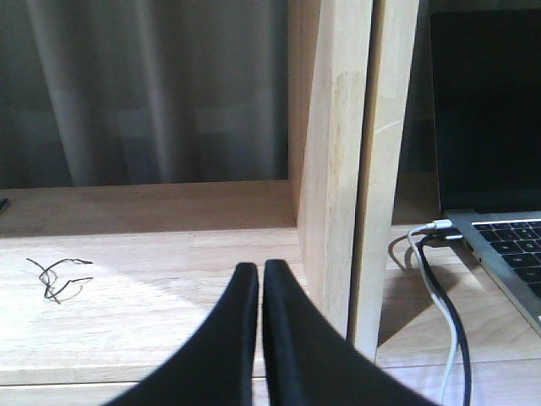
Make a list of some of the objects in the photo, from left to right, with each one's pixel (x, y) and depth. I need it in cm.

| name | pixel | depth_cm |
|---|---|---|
| gray curtain | [92, 92] | 58.2 |
| light wooden board | [163, 256] | 41.2 |
| light wooden board | [332, 50] | 21.3 |
| light wooden board | [394, 21] | 20.8 |
| light wooden board | [413, 331] | 32.1 |
| silver laptop | [486, 65] | 45.9 |

